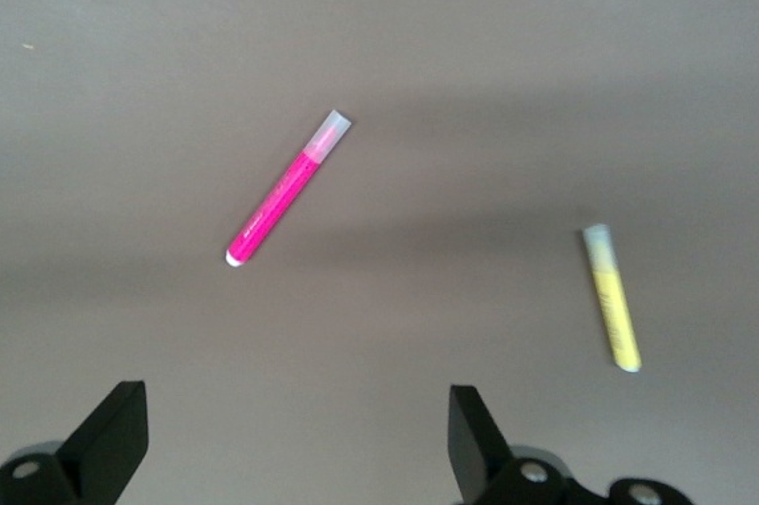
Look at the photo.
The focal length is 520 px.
1. how far the yellow pen at pixel column 613, row 314 from gripper fingers
Measure in cm.
32.9
